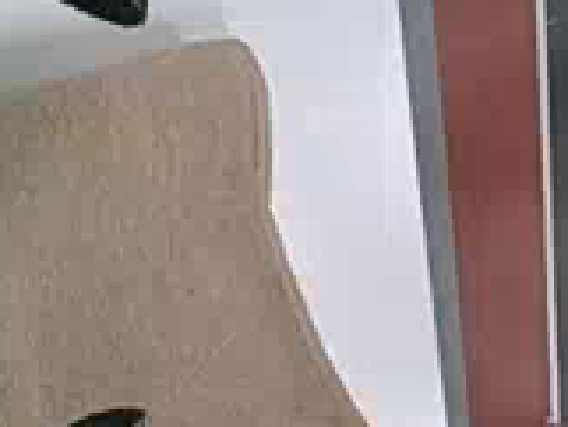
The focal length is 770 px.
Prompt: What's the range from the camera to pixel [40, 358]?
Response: 31.5 centimeters, roughly.

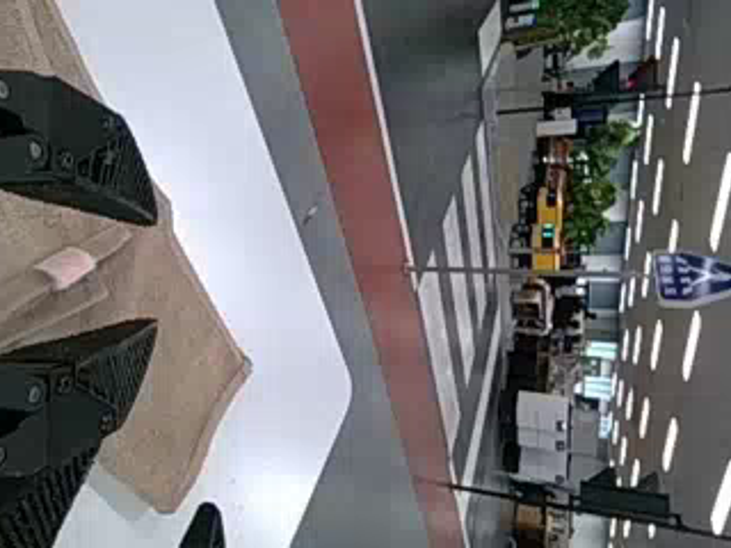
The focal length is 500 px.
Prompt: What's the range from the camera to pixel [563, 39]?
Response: 756.5 centimeters, roughly.

